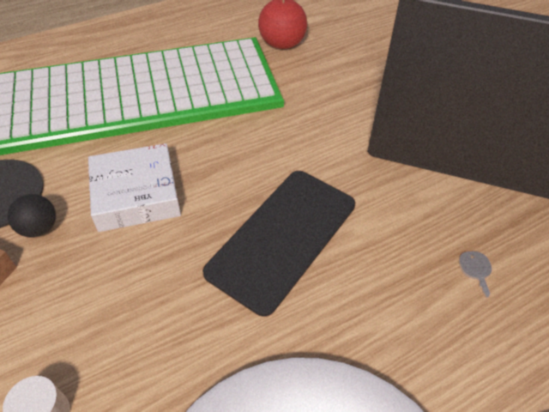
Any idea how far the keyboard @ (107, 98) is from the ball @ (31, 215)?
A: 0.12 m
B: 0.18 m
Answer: B
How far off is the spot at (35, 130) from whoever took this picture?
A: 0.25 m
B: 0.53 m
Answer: B
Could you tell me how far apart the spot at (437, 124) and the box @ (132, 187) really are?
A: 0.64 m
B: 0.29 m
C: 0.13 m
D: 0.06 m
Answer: B
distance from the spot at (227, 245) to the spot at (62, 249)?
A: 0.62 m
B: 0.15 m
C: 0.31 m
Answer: B
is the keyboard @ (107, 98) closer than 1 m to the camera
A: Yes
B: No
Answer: A
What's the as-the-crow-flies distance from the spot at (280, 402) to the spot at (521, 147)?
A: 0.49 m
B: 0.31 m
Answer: B
